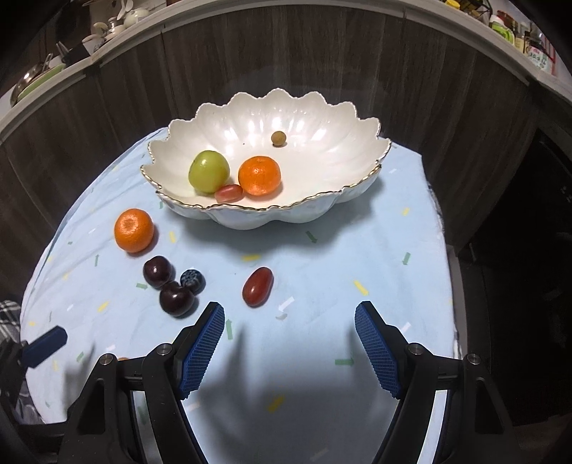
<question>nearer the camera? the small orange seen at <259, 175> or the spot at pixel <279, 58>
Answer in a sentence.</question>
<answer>That's the small orange seen at <259, 175>.</answer>
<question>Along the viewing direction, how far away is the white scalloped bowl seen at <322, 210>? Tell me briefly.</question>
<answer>163 millimeters or so.</answer>
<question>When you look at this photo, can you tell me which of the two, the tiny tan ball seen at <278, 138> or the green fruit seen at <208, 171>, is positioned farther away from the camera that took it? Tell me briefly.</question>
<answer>Farther: the tiny tan ball</answer>
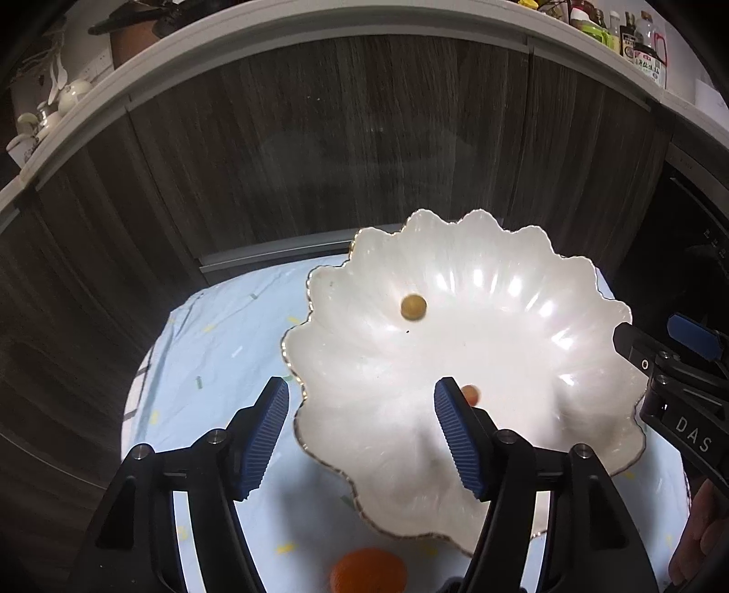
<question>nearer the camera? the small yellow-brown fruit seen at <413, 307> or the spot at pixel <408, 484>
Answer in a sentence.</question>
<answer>That's the spot at pixel <408, 484>.</answer>
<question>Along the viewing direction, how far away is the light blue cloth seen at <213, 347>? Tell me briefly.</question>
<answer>258 millimeters or so.</answer>
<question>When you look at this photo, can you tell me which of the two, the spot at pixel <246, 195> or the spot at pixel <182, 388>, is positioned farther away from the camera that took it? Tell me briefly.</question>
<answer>Farther: the spot at pixel <246, 195></answer>
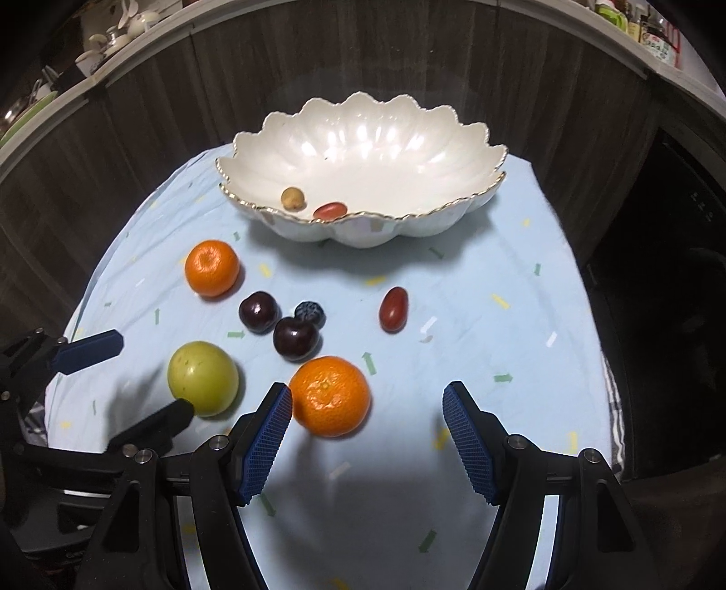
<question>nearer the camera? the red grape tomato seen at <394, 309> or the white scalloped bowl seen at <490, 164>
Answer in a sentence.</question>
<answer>That's the red grape tomato.</answer>
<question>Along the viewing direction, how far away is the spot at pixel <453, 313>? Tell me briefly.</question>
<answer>195 millimeters or so.</answer>
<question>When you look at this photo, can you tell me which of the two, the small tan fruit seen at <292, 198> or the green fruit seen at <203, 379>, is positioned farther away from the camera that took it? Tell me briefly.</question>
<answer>Farther: the small tan fruit</answer>
